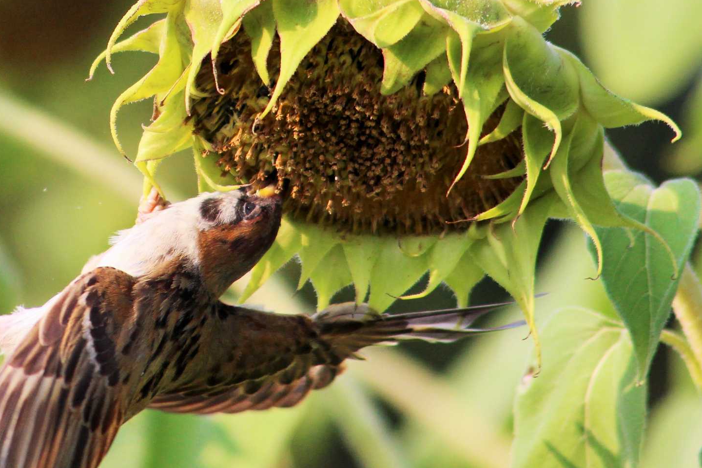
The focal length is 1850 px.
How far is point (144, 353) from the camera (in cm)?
59.7
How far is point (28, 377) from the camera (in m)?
0.565
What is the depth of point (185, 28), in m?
0.583
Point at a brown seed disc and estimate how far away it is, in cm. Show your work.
Position in the image: (350, 139)
Endpoints: (201, 91), (512, 190)
Size in pixels = √((512 − 201)² + (190 − 91)²) = 326 px
Real size ≈ 10.6 cm
Depth = focal length × real size ÷ size in pixels = 1850 × 10.6 ÷ 326 = 60.2 cm
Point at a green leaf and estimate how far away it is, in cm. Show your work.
Position in the image: (647, 257)
Endpoints: (639, 379), (663, 183)
Size in pixels = √((663 − 639)² + (379 − 183)²) = 197 px
Real size ≈ 6.1 cm
Depth = focal length × real size ÷ size in pixels = 1850 × 6.1 ÷ 197 = 57.3 cm
